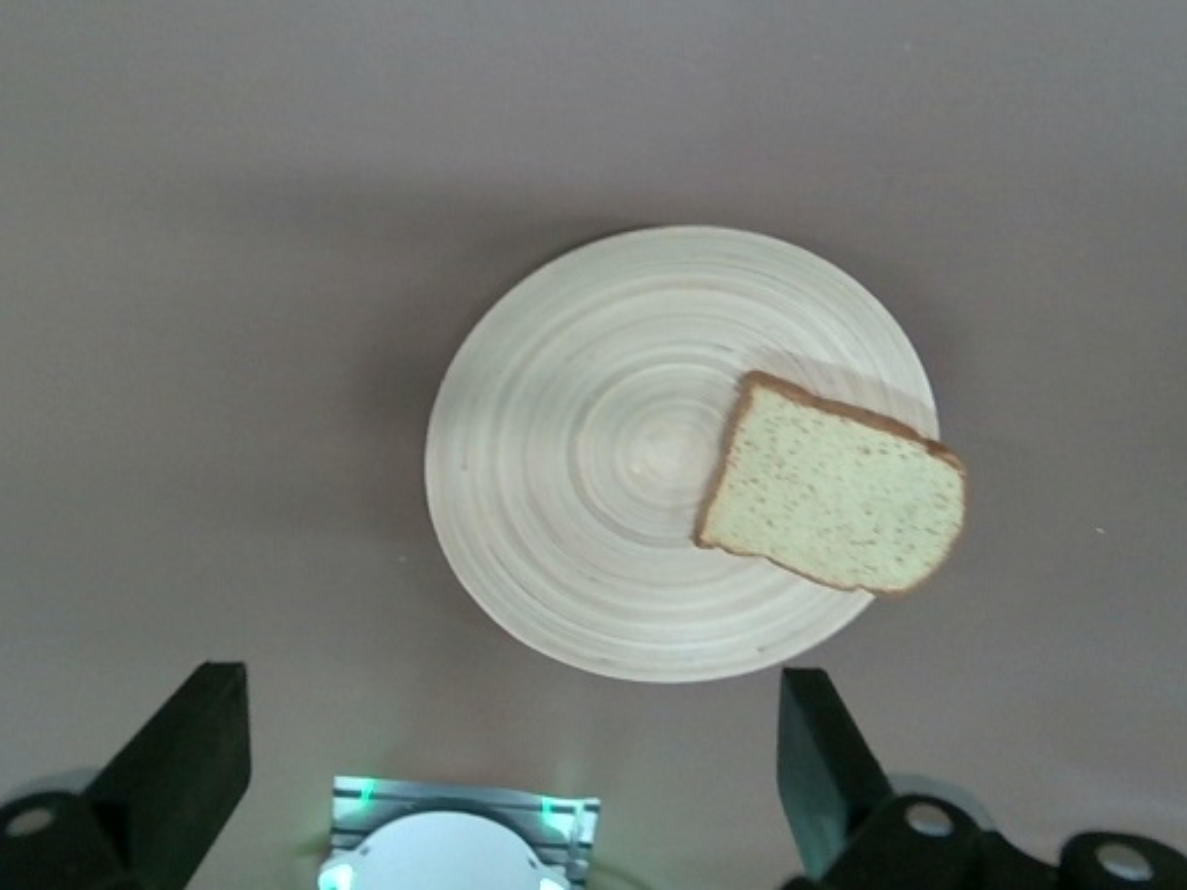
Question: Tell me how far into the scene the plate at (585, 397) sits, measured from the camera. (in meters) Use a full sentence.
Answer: Seen from the camera, the plate at (585, 397) lies at a depth of 0.535 m.

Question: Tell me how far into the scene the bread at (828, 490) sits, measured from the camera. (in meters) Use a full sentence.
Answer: Seen from the camera, the bread at (828, 490) lies at a depth of 0.524 m.

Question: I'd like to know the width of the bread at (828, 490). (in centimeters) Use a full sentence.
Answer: To fit around the bread at (828, 490), the fingers should spread 13.9 cm.

